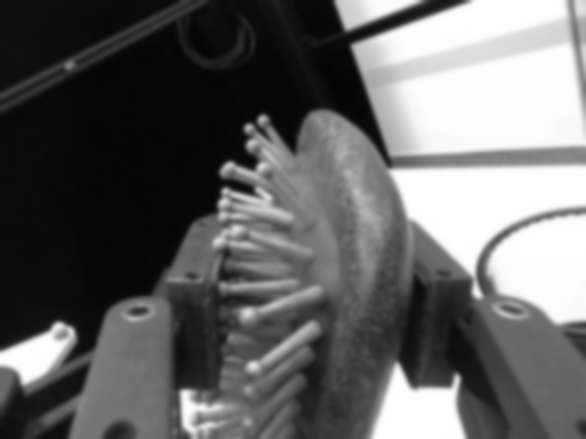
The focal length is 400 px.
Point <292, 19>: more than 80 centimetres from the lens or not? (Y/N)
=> Y
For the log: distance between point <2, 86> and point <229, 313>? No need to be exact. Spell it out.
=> one hundred twenty-two centimetres
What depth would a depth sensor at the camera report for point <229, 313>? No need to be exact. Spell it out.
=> eight centimetres
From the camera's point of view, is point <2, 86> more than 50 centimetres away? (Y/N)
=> Y
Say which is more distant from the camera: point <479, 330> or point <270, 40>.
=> point <270, 40>
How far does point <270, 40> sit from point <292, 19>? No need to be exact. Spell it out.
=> twelve centimetres
